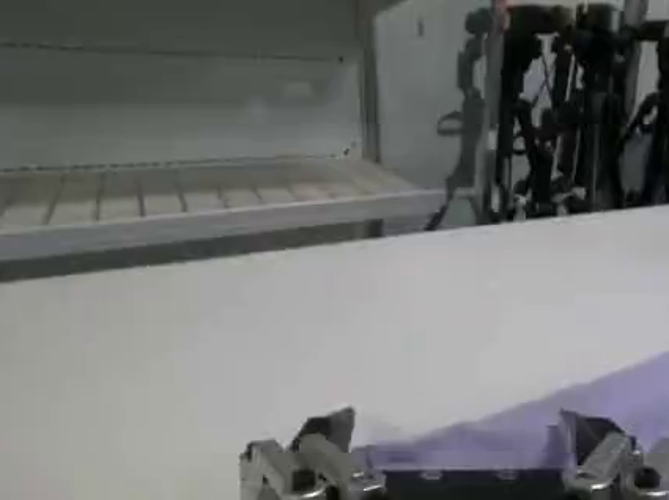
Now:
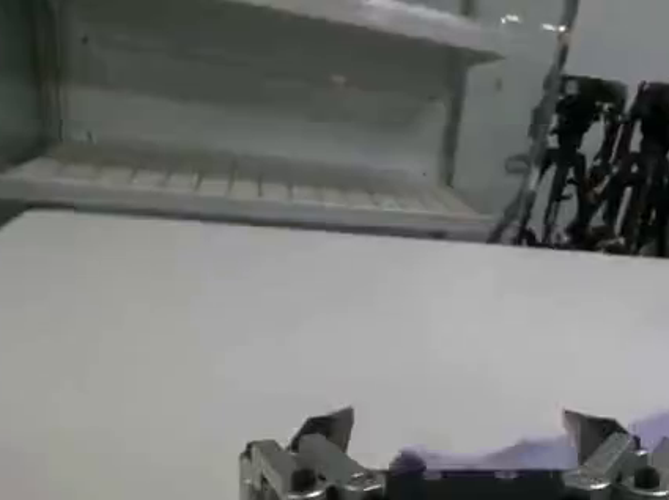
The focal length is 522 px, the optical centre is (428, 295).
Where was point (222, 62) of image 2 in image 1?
[55, 44]
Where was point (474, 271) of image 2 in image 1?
[481, 273]
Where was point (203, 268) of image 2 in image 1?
[41, 374]
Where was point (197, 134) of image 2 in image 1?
[44, 146]
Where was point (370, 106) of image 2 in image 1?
[266, 78]
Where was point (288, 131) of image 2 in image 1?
[168, 125]
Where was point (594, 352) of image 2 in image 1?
out of view
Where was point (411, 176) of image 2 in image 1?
[332, 157]
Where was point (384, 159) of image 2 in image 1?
[296, 142]
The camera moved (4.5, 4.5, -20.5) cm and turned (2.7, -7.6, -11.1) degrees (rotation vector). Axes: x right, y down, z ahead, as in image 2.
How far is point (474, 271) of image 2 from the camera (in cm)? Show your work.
Same point in image 1: (481, 273)
Lens distortion: small
Without the rotation = (481, 273) rotated by (-2.7, 7.6, 11.1) degrees = (553, 315)
Disparity in x = 553 − 474 = 79 px
Pixels from centre = 553 − 428 = 125 px
Depth = (focal length × move right − pixels from centre × move ahead) / disparity = (522 × 4.5 − 125 × (-20.5)) / 79 = (2349 − (-2562.5)) / 79 = 4911.5 / 79 = 62.2 cm
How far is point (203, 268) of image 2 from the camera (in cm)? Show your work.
Same point in image 1: (41, 374)
Lens distortion: small
Without the rotation = (41, 374) rotated by (-2.7, 7.6, 11.1) degrees = (128, 328)
Disparity in x = 128 − 203 = -75 px
Pixels from centre = 128 − 428 = -300 px
Depth = (focal length × move right − pixels from centre × move ahead) / disparity = (522 × 4.5 − (-300) × (-20.5)) / (-75) = (2349 − 6150) / (-75) = -3801 / (-75) = 50.7 cm
